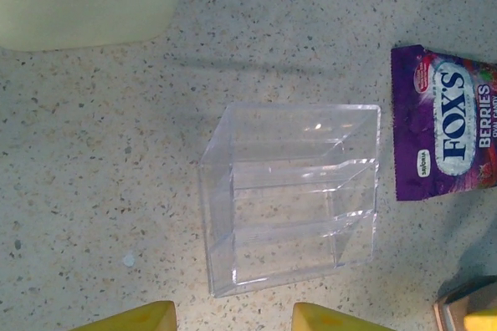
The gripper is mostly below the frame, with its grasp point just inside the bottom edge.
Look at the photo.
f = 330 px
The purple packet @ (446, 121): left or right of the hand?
right
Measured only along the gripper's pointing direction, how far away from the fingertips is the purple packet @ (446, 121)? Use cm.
20.9 centimetres
